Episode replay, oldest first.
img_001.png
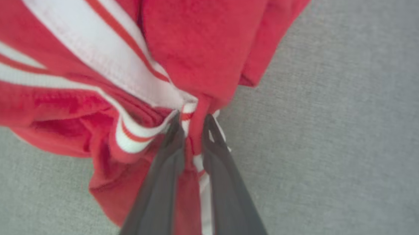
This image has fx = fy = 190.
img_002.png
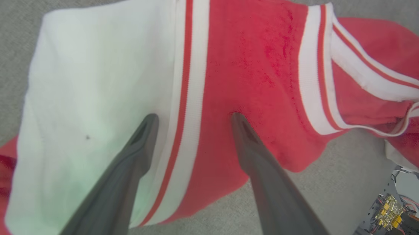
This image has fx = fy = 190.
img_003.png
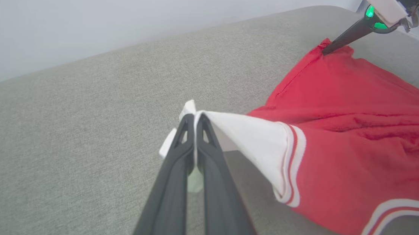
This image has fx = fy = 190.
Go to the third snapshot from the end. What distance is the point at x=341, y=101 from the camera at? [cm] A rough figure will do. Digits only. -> 12
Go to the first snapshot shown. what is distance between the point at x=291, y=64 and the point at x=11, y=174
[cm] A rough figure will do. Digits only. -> 22
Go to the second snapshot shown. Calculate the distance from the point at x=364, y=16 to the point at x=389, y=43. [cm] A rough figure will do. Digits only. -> 5
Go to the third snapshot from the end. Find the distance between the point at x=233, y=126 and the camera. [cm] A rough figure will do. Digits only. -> 12
